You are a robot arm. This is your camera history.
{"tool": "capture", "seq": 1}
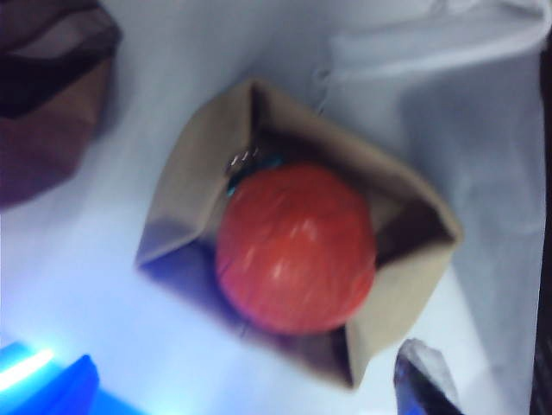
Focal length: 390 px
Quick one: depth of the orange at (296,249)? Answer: 157 mm, roughly.
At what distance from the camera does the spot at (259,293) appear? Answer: The spot at (259,293) sits about 165 mm away.
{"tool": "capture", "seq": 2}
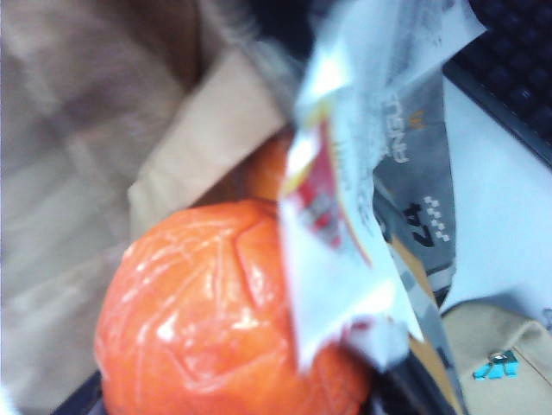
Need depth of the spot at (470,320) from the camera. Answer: Roughly 324 mm.
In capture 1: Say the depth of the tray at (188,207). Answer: Approximately 211 mm.
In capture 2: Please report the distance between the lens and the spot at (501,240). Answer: I'd estimate 340 mm.
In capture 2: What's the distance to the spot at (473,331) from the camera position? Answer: Estimated at 319 mm.
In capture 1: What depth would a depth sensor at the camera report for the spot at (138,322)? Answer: It's 247 mm away.
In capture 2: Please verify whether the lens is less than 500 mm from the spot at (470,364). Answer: yep
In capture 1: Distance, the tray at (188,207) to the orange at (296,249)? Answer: I get 79 mm.
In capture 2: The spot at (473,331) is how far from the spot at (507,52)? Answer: Estimated: 232 mm.
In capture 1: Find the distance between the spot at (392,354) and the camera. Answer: 226 mm or so.
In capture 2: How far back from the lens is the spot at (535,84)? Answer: It's about 322 mm away.
